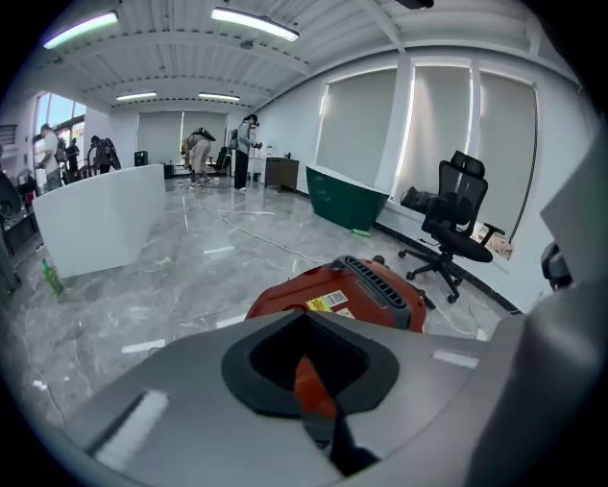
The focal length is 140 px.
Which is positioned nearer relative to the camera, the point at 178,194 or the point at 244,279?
the point at 244,279

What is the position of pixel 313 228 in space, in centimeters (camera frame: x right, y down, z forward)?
(10.6, -16.9, 157.6)

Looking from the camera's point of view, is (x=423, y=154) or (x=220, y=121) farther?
(x=220, y=121)

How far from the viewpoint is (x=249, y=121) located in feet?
7.348

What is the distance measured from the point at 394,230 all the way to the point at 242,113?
6.726 metres

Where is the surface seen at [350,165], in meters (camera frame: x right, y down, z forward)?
(0.832, -1.399, 2.346)

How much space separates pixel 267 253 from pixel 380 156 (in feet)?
7.273

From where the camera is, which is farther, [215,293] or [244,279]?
[244,279]

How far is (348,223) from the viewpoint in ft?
5.650

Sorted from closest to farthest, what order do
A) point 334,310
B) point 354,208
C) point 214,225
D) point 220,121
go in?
1. point 334,310
2. point 214,225
3. point 354,208
4. point 220,121

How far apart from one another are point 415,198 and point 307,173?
1442 millimetres

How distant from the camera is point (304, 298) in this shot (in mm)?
189

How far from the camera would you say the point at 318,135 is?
2.620 metres

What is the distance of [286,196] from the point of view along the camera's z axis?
2866 mm

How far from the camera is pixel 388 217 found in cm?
177.6

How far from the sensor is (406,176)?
1.661 m

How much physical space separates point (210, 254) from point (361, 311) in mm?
999

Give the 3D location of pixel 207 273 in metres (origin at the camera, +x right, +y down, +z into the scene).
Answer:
(-0.547, 0.173, 0.729)

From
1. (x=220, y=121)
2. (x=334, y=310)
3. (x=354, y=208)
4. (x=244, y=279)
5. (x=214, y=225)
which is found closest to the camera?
(x=334, y=310)

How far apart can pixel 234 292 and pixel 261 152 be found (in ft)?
16.869

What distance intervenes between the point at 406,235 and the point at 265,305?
79.03 inches

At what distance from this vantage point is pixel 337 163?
251.9 cm

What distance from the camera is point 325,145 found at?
102.98 inches
